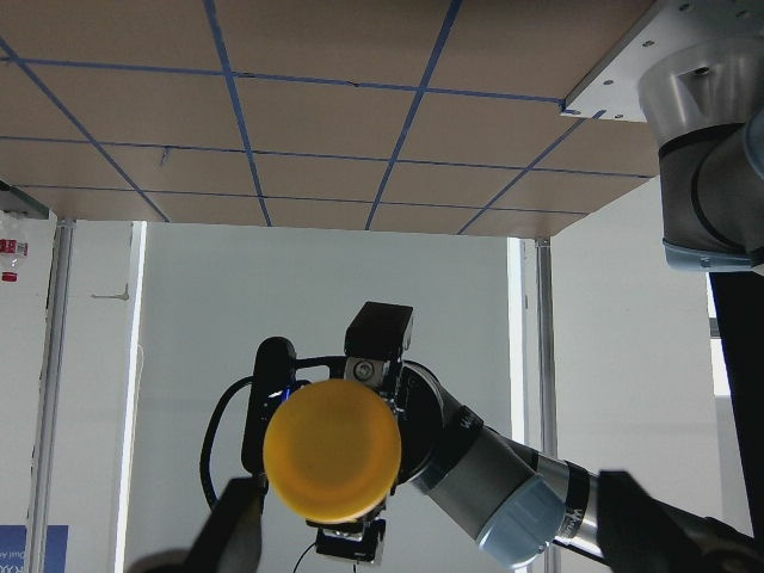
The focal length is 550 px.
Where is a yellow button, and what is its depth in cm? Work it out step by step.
Location: (332, 438)
Edges: (281, 496), (385, 405)
Span in pixels = √((385 − 281)² + (496 − 405)²) = 138 px
True span ≈ 4.1 cm
Distance = focal length × true span / span in pixels = 550 × 4.1 / 138 = 16.3 cm
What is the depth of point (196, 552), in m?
0.110
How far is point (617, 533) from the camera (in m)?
0.133
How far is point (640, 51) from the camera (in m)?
0.599
